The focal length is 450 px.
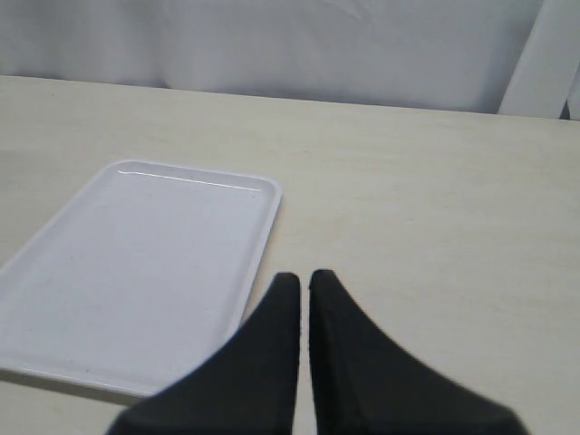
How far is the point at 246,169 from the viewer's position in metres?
0.508

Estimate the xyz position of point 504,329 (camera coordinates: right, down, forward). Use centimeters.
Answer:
(16.4, 9.8, 34.2)

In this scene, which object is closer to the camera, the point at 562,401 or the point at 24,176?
the point at 562,401

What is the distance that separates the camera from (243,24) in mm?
626

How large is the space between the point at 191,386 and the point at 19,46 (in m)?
0.782

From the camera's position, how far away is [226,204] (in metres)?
0.458

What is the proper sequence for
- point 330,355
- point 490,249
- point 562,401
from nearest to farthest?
point 330,355 → point 562,401 → point 490,249

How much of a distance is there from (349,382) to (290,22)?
0.613 metres

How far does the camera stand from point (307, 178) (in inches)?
19.58

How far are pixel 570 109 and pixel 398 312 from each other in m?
0.468

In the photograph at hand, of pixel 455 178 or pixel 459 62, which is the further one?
pixel 459 62

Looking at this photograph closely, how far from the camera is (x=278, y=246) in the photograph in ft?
1.332

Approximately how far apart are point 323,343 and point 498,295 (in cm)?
33.0

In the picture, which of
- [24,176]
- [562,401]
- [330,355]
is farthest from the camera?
[24,176]

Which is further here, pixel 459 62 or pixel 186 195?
pixel 459 62

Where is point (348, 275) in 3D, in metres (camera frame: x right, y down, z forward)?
(0.051, 0.065, 0.380)

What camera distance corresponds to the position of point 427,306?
35.6cm

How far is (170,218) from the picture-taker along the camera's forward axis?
43.7 cm

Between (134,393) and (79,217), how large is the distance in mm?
207

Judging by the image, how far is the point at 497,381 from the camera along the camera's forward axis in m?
0.307

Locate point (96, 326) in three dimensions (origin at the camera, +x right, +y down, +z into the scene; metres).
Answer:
(-0.144, 0.095, 0.337)

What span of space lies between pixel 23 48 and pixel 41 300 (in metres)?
0.500

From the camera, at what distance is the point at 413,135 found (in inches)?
23.35
